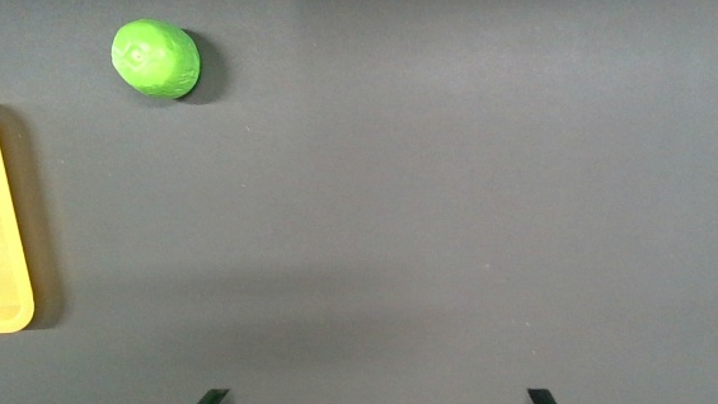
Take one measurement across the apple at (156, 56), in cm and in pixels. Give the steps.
Real size ≈ 7.1 cm
Opposite edges: (147, 94), (165, 23)
Apparent size = √((165 - 147)² + (94 - 23)²) = 73 px
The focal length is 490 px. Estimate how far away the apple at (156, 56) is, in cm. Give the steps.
Distance from the camera = focal length · real size / apparent size = 490 · 7.1 / 73 = 47.7 cm
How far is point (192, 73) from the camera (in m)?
0.51
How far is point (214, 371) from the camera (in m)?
0.60
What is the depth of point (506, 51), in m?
0.52
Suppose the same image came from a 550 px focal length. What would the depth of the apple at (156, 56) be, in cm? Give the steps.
Distance from the camera = focal length · real size / apparent size = 550 · 7.1 / 73 = 53.5 cm
